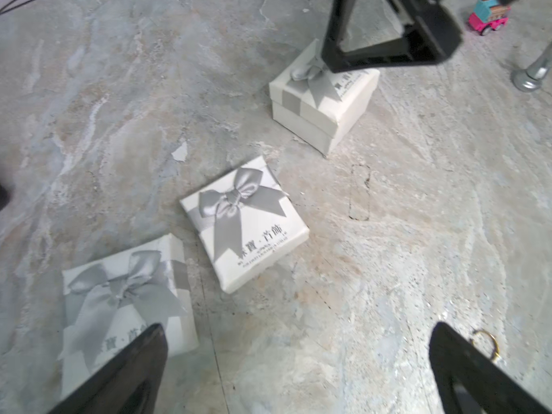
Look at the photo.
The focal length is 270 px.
Q1. Given the gripper's current pointing direction, how far ahead of the fingertips is the small pink-and-teal toy car?
A) 152 mm
B) 709 mm
C) 328 mm
D) 1530 mm
A1. C)

Q2. how far ahead of the gripper tips is the bow at (98, 294) along its axis
A) 95 mm
B) 148 mm
C) 39 mm
D) 61 mm
A2. D)

Q3. How far is the fingertip position from the box at (245, 219)?
A) 523 mm
B) 248 mm
C) 118 mm
A3. C)

Q4. Need to align with the small pink-and-teal toy car: what's my horizontal and vertical correction?
A) left by 242 mm, down by 102 mm
B) left by 242 mm, up by 102 mm
C) right by 242 mm, down by 102 mm
D) right by 242 mm, up by 102 mm
A4. D)

Q5. Find the left/right offset of the bow at (98, 294) relative to the tips of the gripper.
A) left by 128 mm
B) right by 128 mm
A5. A)

